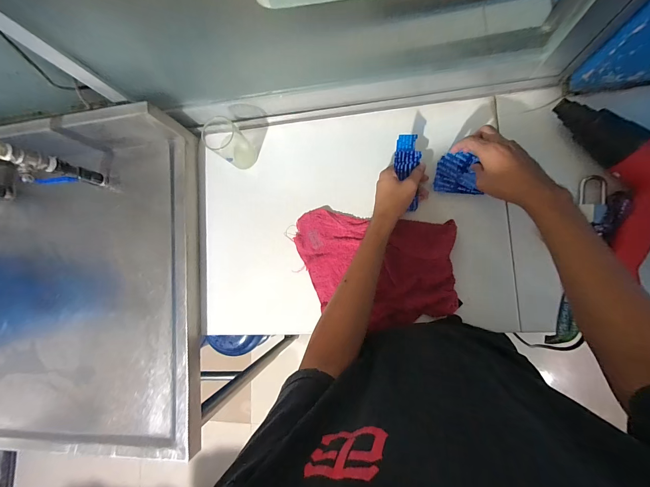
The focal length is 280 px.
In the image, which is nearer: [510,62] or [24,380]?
[510,62]

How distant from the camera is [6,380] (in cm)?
58.9

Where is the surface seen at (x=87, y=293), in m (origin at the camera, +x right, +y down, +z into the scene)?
(-0.494, 0.104, 0.591)

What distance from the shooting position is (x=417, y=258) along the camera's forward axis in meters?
0.499

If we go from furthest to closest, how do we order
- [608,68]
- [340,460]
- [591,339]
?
1. [608,68]
2. [591,339]
3. [340,460]

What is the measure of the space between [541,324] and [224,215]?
2.026 feet

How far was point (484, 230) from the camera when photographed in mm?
489

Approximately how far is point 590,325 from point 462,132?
1.186 feet

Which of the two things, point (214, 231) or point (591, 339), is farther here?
point (214, 231)

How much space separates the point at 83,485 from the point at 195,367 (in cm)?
175.5

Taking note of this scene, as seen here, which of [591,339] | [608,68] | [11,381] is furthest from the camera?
[11,381]

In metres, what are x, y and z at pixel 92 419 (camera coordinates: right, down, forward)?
(-0.447, 0.339, 0.546)

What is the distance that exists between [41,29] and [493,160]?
617mm

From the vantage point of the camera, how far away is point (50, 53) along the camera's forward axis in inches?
15.54

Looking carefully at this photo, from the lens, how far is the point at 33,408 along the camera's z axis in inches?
22.82

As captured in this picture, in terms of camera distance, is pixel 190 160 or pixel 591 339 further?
pixel 190 160

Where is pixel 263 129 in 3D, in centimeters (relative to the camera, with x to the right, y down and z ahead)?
(-12.4, -23.2, 57.5)

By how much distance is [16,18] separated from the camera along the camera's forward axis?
1.139 ft

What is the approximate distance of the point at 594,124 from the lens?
0.441 metres

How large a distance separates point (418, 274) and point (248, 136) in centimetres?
42.2

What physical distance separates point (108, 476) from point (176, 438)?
159.8 cm

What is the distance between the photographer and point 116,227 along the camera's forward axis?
0.596 metres

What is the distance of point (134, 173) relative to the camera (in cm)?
59.1
